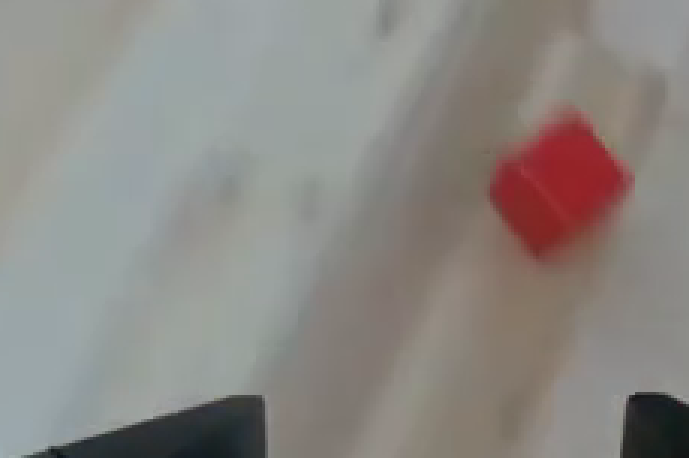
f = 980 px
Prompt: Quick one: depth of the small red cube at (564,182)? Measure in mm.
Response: Maybe 297 millimetres.

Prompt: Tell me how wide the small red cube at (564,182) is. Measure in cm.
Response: 3.8 centimetres

